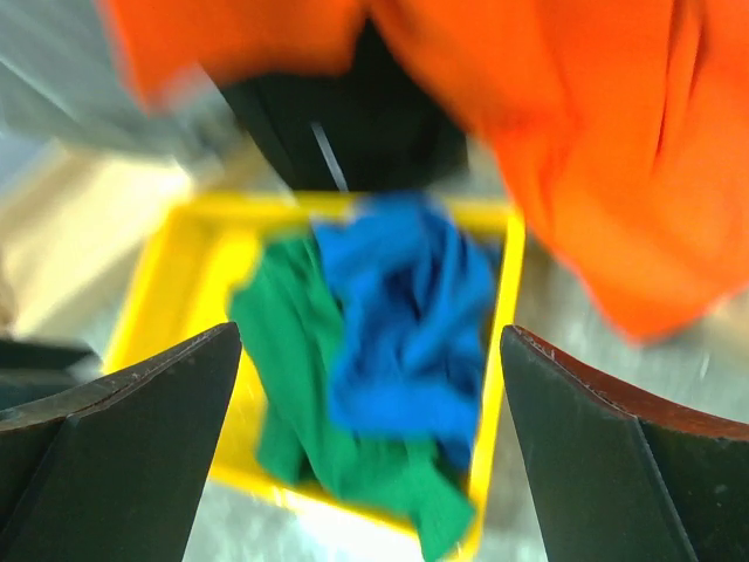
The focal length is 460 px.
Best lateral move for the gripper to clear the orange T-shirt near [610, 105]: left.
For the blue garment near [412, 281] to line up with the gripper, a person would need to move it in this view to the left.
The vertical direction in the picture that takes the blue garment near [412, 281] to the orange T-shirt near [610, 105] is up.
